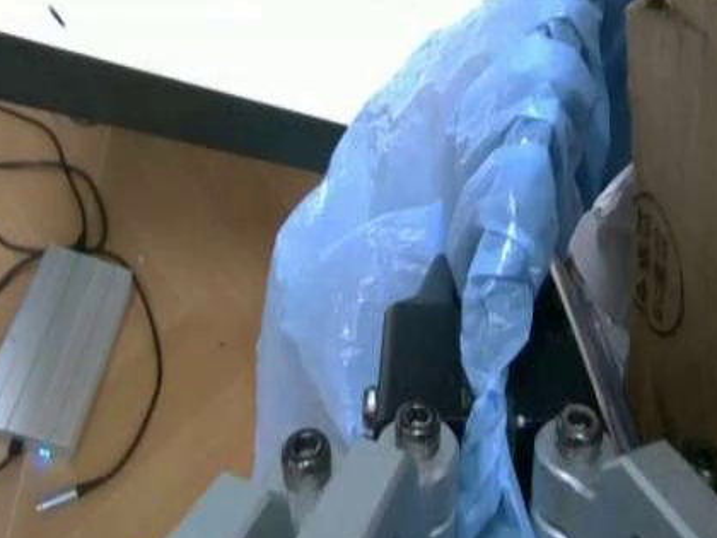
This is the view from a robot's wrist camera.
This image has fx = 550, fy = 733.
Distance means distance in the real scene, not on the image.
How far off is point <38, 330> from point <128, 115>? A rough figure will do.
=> 78 centimeters
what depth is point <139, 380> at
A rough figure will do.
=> 97 centimeters
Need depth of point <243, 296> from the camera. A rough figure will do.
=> 110 centimeters
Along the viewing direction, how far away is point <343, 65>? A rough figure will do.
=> 26 centimeters
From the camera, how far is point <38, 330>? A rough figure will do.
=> 92 centimeters
